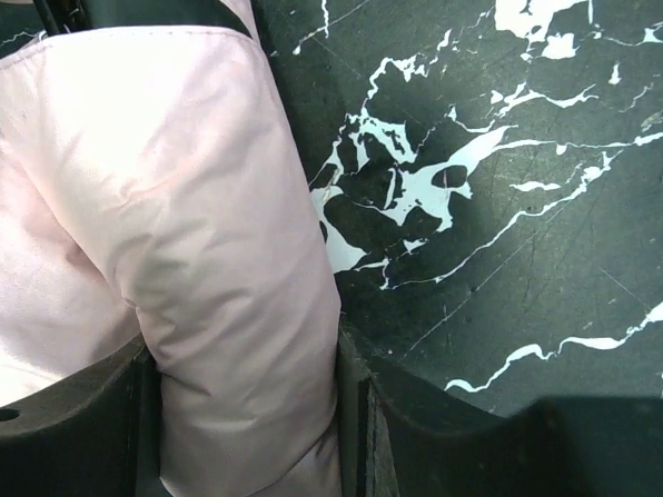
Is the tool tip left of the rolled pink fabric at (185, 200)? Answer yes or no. No.
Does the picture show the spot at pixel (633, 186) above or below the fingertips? Above.
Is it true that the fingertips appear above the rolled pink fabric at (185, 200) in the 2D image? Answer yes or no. No.
